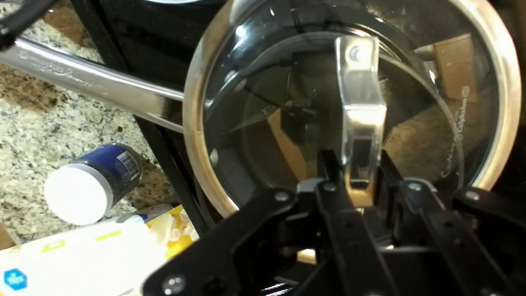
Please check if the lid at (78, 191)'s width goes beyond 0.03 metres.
Yep.
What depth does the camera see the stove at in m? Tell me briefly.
It's 0.324 metres away.
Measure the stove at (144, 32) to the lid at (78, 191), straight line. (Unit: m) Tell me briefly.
They're about 0.174 metres apart.
